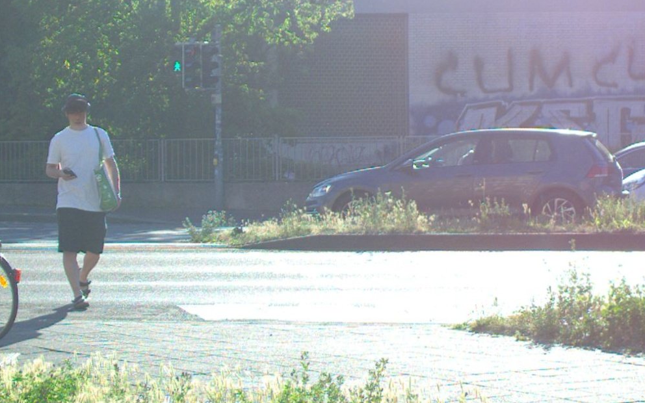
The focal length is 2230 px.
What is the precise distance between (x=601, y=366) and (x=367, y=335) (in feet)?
9.69

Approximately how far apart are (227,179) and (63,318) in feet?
82.5

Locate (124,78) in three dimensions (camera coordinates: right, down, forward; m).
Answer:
(-4.03, -2.49, 45.38)

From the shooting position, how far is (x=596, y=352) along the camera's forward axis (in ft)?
49.6

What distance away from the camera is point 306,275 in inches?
868

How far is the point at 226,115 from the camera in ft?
142

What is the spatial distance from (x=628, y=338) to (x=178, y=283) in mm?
7069

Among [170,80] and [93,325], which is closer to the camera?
[93,325]

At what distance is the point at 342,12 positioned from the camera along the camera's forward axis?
4604 cm

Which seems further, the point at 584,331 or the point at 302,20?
the point at 302,20

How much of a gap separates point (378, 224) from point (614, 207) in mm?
3526

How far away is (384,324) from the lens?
17.7m

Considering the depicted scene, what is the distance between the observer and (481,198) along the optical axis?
94.1 feet

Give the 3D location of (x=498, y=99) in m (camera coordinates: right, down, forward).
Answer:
(4.14, -2.40, 52.42)

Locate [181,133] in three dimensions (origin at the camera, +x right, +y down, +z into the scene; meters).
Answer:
(-2.80, -1.33, 44.20)

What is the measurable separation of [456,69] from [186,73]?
10.9 m

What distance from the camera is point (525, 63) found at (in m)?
52.5

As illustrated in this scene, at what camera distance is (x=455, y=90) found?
5234 cm

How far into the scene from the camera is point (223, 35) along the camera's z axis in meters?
45.0

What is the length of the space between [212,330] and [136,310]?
1962mm

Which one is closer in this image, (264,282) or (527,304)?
(527,304)

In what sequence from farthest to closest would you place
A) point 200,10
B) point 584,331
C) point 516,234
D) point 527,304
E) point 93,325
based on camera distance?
point 200,10 → point 516,234 → point 527,304 → point 93,325 → point 584,331

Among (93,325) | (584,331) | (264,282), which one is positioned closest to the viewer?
(584,331)
